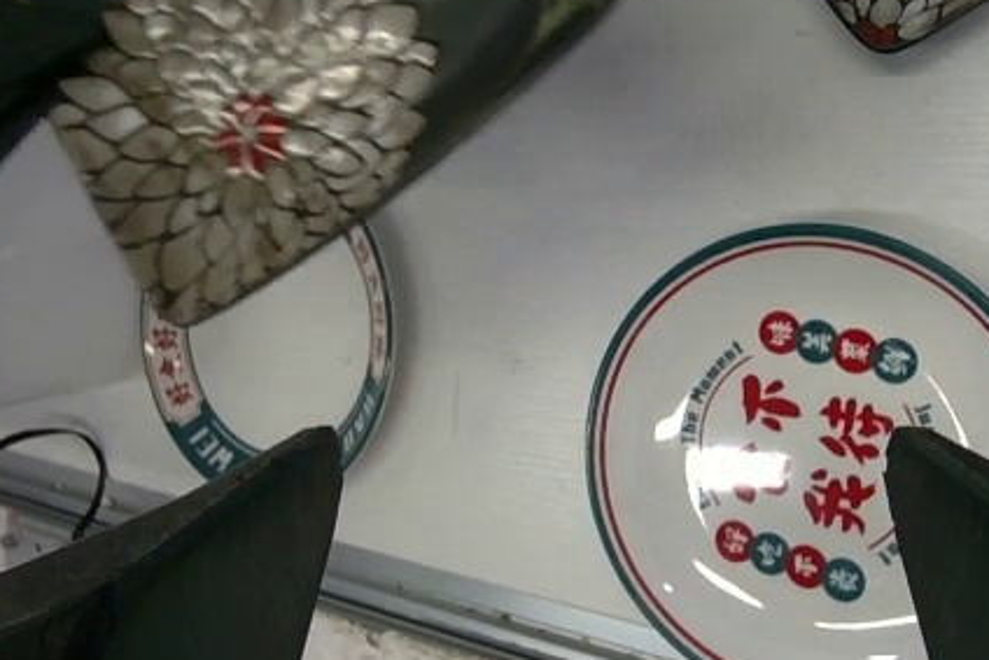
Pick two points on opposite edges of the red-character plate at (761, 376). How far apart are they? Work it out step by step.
Actual span ≈ 19.6 cm
Opposite edges: (683, 650), (942, 262)
Apparent span = √((942 - 683)² + (650 - 262)²) = 467 px
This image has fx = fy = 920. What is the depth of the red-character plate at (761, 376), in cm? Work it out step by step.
Depth = focal length × actual span / apparent span = 920 × 19.6 / 467 = 38.6 cm
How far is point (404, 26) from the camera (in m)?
0.258
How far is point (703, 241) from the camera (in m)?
0.407
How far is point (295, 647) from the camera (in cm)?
12.9
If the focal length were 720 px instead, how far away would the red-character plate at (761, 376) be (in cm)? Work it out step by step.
Depth = focal length × actual span / apparent span = 720 × 19.6 / 467 = 30.2 cm
